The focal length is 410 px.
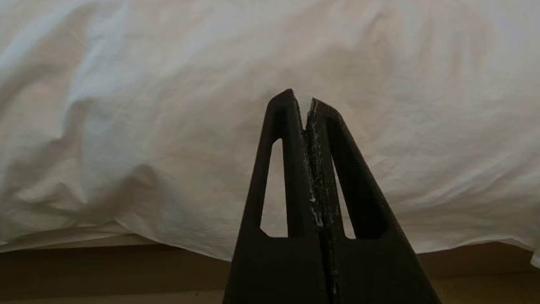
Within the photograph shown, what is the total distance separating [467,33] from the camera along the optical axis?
0.394 m

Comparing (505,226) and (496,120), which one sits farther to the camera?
(505,226)

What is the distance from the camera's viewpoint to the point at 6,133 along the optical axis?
1.260ft

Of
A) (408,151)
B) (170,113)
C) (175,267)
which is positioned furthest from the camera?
(175,267)

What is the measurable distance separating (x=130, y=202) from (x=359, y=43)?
27.1cm

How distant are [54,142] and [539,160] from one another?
1.486ft

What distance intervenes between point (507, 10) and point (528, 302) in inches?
23.93

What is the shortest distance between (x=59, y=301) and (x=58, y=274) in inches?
2.08

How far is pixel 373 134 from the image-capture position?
1.288 feet

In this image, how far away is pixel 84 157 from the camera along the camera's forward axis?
39.3 centimetres

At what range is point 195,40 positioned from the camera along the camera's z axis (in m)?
0.369

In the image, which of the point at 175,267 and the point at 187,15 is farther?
the point at 175,267

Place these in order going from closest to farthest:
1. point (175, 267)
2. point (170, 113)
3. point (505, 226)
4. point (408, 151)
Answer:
point (170, 113)
point (408, 151)
point (505, 226)
point (175, 267)

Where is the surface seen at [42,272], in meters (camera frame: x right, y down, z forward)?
(-0.435, 0.231, 0.814)

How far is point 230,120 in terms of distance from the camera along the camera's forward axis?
1.204ft

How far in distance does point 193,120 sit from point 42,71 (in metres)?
0.148

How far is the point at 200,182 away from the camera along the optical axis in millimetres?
387

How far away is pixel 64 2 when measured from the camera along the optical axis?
0.388 meters

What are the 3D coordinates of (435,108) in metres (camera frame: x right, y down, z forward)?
(0.155, -0.041, 0.385)

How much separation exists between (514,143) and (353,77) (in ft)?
0.536

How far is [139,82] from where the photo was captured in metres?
0.362

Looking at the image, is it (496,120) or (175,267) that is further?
(175,267)

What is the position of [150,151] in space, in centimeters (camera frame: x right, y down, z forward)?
(-10.5, -0.1, 37.0)
